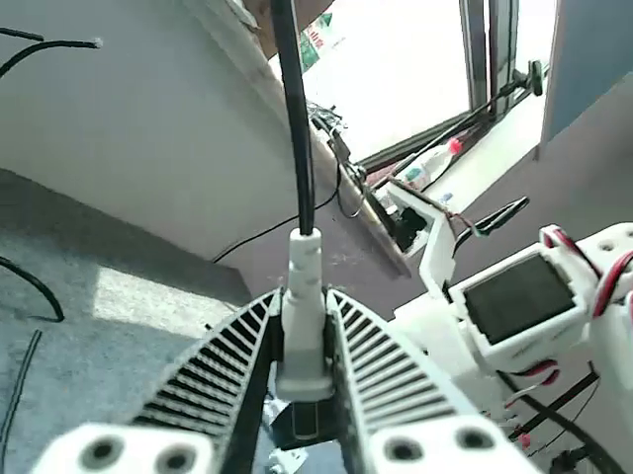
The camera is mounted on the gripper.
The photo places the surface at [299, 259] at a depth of 12 centimeters.
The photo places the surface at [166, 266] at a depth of 59 centimeters.
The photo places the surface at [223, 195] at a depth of 64 centimeters.
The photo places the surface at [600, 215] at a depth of 175 centimeters.
